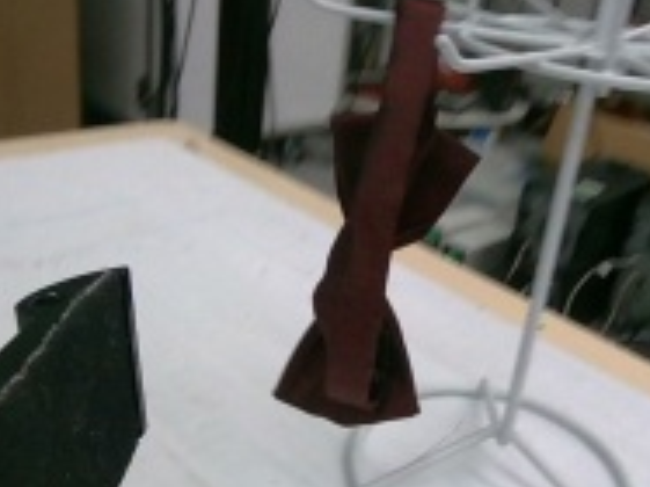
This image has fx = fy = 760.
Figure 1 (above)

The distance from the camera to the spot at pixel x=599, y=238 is 169.7 centimeters.
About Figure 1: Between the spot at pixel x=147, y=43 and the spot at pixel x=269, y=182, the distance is 181.9 centimeters.
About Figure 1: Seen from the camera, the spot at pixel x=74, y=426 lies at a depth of 8.1 centimeters.
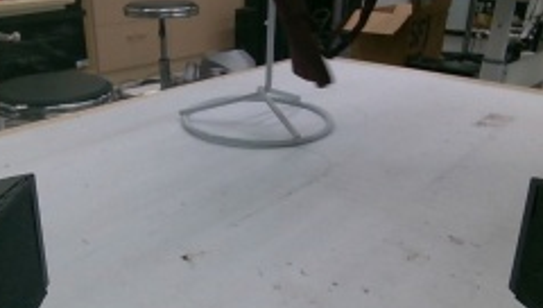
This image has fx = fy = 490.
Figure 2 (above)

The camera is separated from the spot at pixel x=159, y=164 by 35.8 centimeters.
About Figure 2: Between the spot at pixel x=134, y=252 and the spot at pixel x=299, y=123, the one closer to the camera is the spot at pixel x=134, y=252.
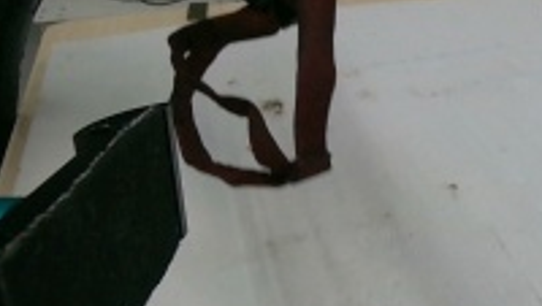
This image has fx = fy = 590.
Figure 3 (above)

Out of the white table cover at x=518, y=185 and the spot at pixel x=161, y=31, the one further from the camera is the spot at pixel x=161, y=31.
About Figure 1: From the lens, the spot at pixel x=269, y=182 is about 72.5 centimeters away.
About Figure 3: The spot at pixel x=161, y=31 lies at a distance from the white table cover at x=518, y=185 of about 37.7 centimeters.
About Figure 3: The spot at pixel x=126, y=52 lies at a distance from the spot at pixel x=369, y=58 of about 21.8 centimeters.
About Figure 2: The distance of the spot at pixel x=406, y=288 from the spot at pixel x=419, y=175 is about 13.7 centimeters.
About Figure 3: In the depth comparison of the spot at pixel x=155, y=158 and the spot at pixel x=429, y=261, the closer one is the spot at pixel x=155, y=158.
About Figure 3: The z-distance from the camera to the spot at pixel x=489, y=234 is 32.7 centimeters.
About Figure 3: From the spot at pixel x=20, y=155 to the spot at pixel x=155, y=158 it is 37.5 centimeters.
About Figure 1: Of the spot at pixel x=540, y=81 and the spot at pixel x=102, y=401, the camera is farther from the spot at pixel x=540, y=81.
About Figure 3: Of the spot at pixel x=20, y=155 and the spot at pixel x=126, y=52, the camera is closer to the spot at pixel x=20, y=155.
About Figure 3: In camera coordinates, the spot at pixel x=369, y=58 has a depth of 51.6 centimeters.
